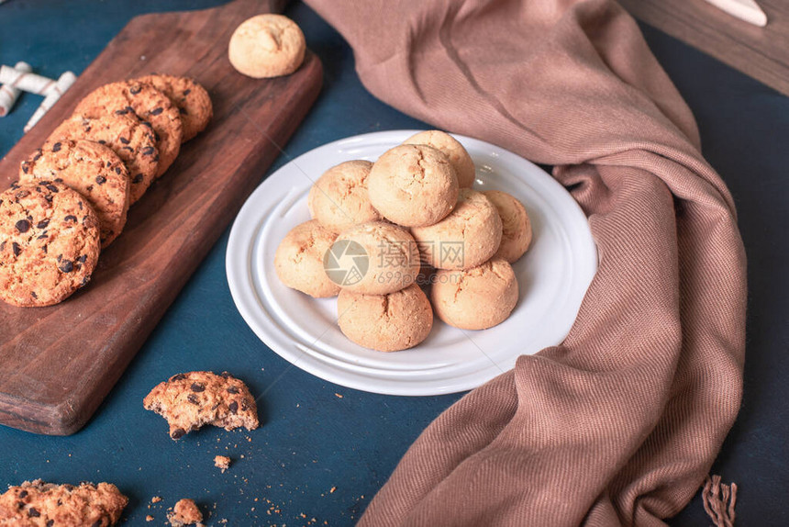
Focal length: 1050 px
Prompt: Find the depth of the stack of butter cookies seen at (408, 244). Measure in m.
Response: 0.570

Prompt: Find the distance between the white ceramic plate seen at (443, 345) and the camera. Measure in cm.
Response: 59.4

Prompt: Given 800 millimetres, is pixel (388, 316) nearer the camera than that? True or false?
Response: True.

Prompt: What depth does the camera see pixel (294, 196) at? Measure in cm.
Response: 66.0

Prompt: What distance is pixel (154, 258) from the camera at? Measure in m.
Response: 0.634

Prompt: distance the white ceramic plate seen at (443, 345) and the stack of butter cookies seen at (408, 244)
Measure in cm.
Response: 6.4

